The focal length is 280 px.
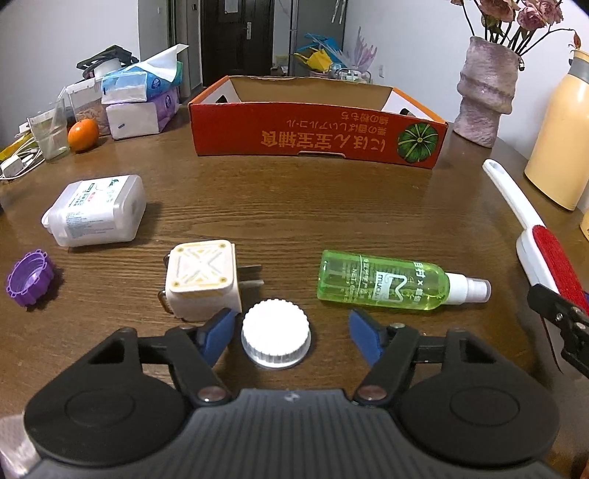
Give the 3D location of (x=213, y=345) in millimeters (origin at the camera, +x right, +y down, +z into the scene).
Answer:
(-33, 41, 105)

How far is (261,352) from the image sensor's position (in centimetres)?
13.7

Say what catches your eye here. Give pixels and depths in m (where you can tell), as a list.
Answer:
- orange [83, 134]: 0.344 m
- purple cap [30, 278]
- white ribbed cap [275, 339]: 0.141 m
- white plastic container [96, 210]: 0.179 m
- green spray bottle [383, 282]: 0.159 m
- cream plug adapter [201, 280]: 0.145 m

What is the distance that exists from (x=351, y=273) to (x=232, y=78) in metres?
0.458

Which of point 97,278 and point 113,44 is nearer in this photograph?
point 97,278

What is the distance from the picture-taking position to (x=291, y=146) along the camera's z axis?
1.052 ft

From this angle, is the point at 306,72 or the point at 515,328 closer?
the point at 515,328

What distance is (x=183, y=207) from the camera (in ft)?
0.816

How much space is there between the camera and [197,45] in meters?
3.335

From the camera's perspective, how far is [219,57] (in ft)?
11.793

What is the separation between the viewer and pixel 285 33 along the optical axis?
135.21 inches

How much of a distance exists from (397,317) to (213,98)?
366 mm

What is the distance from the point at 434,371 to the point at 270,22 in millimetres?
4791

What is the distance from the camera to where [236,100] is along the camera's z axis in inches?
17.89

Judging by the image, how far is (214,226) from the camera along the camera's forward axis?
0.754 ft

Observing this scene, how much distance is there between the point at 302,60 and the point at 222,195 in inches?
106.46

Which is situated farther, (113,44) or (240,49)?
(240,49)

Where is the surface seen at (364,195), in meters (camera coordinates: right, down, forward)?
(0.073, -0.052, 0.276)
